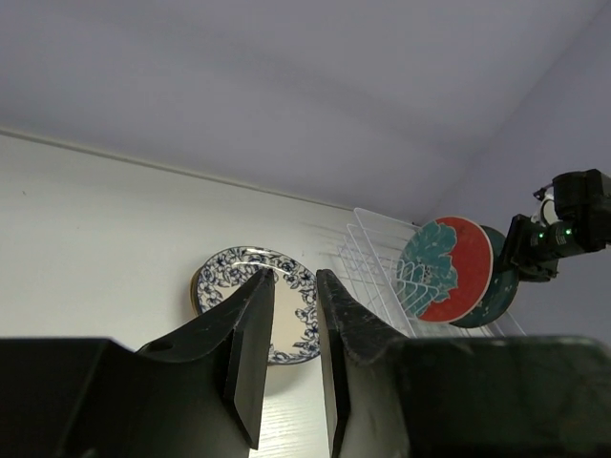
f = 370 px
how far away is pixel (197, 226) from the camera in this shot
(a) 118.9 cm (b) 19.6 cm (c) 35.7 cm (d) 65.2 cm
(d) 65.2 cm
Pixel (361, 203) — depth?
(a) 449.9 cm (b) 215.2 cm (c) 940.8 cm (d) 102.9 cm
(d) 102.9 cm
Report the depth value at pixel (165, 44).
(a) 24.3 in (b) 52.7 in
(a) 24.3 in
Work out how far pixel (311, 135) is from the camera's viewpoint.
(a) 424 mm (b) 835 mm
(b) 835 mm
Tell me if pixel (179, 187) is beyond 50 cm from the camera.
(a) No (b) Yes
(b) Yes
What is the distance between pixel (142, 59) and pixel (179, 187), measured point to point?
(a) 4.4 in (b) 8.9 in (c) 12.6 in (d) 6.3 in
(b) 8.9 in
